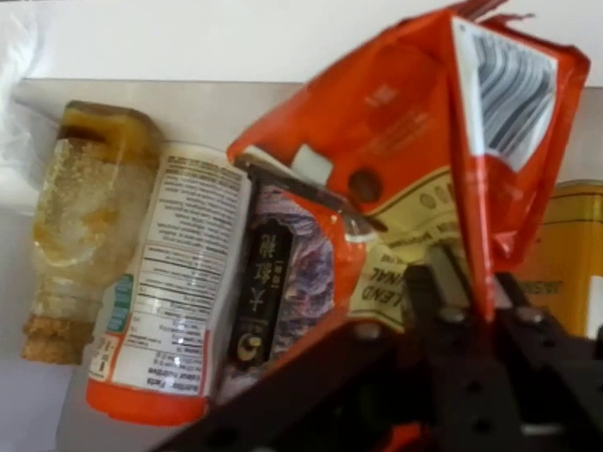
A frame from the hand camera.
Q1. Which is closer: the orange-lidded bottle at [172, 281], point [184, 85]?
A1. Point [184, 85] is the nearer one.

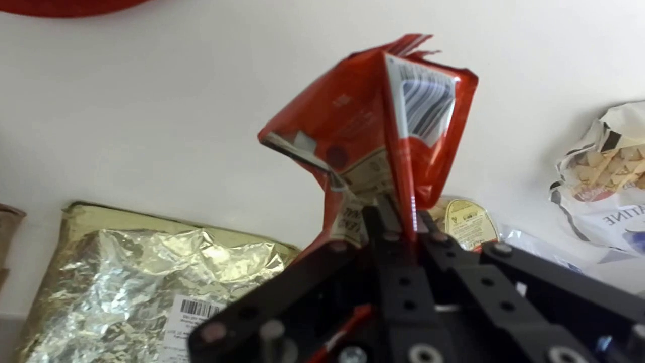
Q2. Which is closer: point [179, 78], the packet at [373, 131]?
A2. The packet at [373, 131] is the nearer one.

